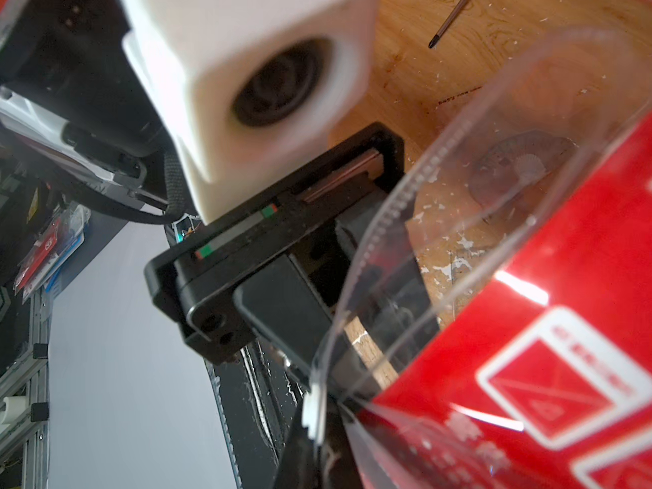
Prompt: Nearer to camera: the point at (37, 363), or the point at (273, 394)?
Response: point at (273, 394)

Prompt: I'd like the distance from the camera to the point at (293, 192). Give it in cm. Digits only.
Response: 12.6

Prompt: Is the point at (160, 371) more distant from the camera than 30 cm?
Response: yes

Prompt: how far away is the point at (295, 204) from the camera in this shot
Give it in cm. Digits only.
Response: 12.3

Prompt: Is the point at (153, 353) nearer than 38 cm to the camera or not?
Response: no

